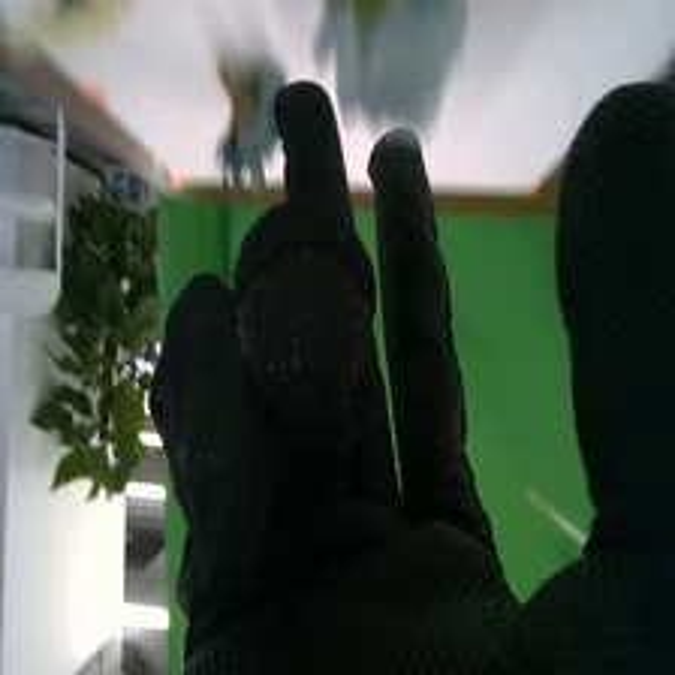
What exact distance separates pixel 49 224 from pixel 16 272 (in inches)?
9.08

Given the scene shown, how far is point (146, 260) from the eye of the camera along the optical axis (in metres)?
2.304

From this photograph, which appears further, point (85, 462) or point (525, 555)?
point (85, 462)

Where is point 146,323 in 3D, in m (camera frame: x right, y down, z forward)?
(-1.359, -0.043, 2.365)

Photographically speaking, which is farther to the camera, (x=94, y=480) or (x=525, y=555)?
(x=94, y=480)

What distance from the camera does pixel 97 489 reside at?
239.7 centimetres

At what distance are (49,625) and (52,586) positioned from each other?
0.143 metres

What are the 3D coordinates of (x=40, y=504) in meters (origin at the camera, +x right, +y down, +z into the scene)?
(-1.930, 0.615, 2.171)

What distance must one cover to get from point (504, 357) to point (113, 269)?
2.393 meters

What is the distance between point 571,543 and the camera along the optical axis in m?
1.082

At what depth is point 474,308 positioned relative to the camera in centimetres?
110.9

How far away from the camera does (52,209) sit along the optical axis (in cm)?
205.9

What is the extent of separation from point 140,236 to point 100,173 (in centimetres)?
34.7

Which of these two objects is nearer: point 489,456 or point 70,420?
point 489,456

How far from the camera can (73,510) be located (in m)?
2.427

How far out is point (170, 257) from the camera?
119.6 centimetres

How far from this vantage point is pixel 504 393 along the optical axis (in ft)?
3.619

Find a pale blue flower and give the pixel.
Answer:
(396, 61)
